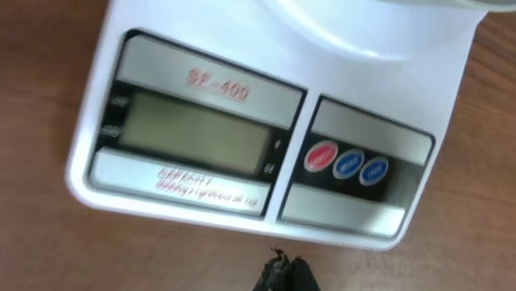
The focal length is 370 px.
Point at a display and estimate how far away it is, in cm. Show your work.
Position in the image: (173, 128)
Edges: (127, 116), (263, 152)
Span in the image = √((263 − 127)² + (152 − 116)²) = 141 px
Physical span ≈ 5.1 cm
Depth = focal length × physical span / span in the image = 370 × 5.1 / 141 = 13.4 cm
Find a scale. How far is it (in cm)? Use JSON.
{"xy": [264, 116], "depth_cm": 14.4}
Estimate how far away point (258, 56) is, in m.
0.137
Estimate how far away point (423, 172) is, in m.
0.182
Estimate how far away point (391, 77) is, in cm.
16.3
